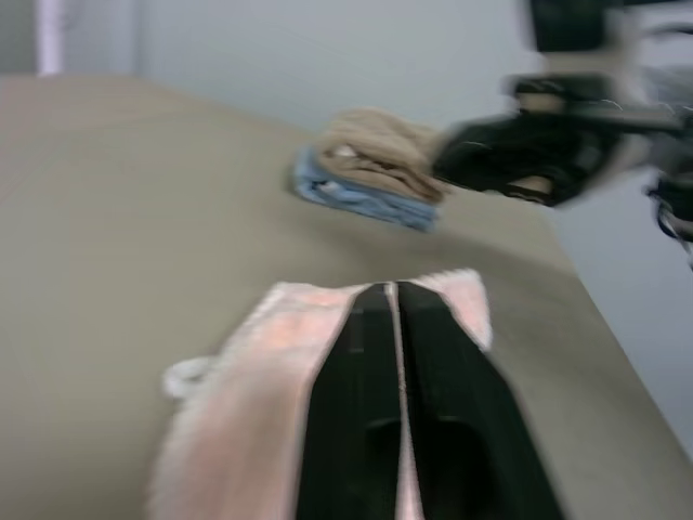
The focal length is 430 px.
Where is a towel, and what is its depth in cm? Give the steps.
Location: (318, 186)
Edges: (295, 167), (430, 230)
Size in pixels = sqrt((430 - 295)^2 + (230 - 167)^2) = 149 px
Real size ≈ 15.0 cm
Depth = focal length * real size / size in pixels = 430 * 15.0 / 149 = 43.3 cm
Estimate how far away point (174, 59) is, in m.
0.800
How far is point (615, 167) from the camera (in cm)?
21.2
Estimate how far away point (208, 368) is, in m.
0.201
